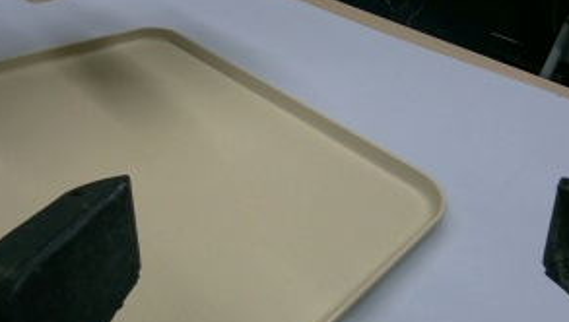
The depth of the spot at pixel (x=125, y=161) exceeds that of the spot at pixel (x=430, y=299) by 77 millimetres.
In camera coordinates, the spot at pixel (x=327, y=202) has a depth of 285 millimetres.
For the spot at pixel (x=249, y=119) versus the spot at pixel (x=366, y=41), closer to the camera is the spot at pixel (x=249, y=119).
The distance separating the spot at pixel (x=366, y=41) and the spot at pixel (x=327, y=202) is roughly 302 millimetres.
